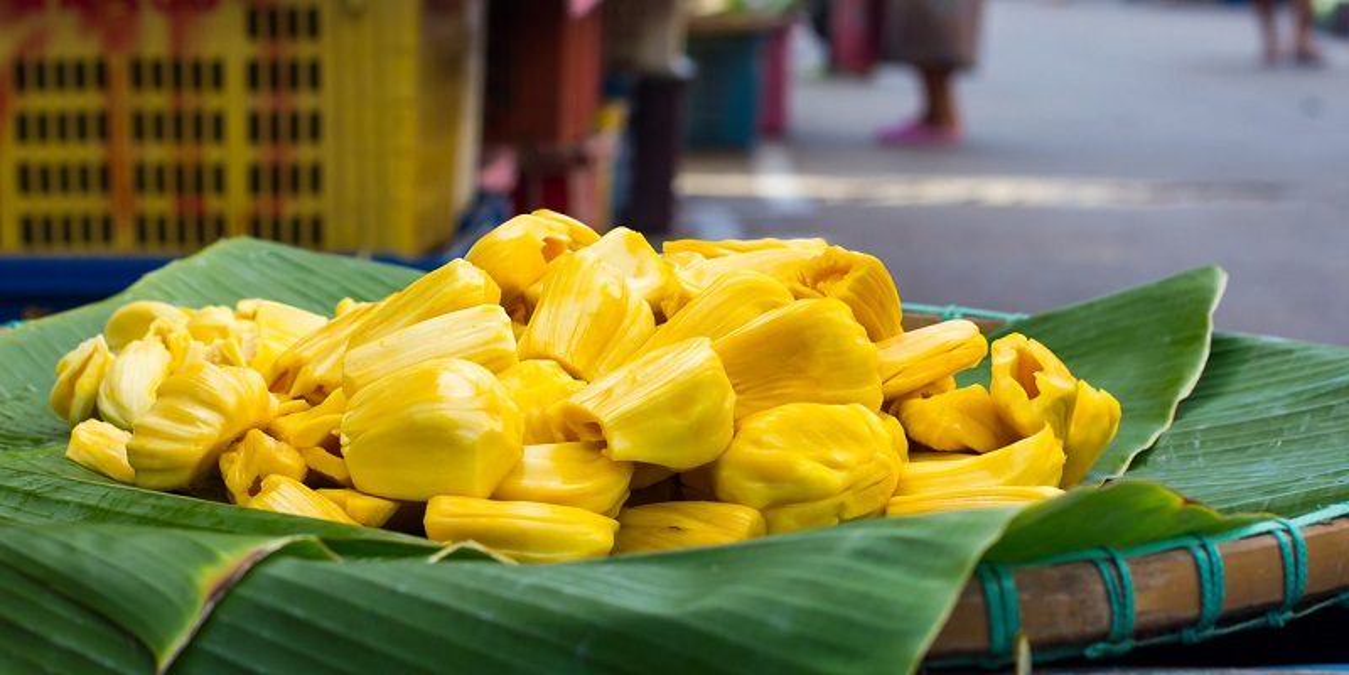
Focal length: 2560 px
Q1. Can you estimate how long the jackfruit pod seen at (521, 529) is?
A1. 2.4 inches

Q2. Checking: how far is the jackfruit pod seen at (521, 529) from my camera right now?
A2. 32.5 inches

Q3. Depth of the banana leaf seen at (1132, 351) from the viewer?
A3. 43.4 inches

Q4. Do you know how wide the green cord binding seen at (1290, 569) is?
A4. 0.3 inches

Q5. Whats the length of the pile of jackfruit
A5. 14.6 inches

